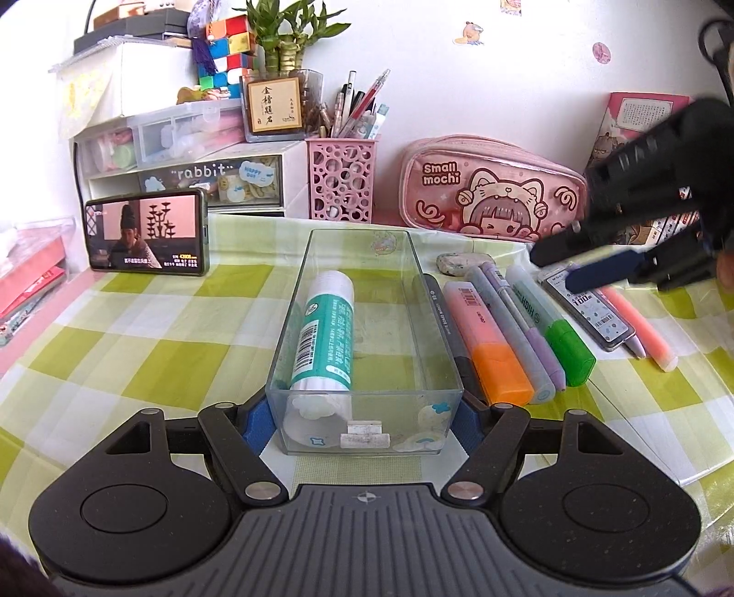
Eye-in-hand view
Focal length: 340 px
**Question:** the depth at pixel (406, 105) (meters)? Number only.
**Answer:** 0.360

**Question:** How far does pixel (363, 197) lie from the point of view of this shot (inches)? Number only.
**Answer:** 14.2

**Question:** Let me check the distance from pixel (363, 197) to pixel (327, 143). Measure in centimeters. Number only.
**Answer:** 7.1

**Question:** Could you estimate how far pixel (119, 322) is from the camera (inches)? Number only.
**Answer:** 8.6

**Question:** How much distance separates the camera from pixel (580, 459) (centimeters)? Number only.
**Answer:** 6.3

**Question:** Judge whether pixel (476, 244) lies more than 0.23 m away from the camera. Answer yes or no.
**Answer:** yes

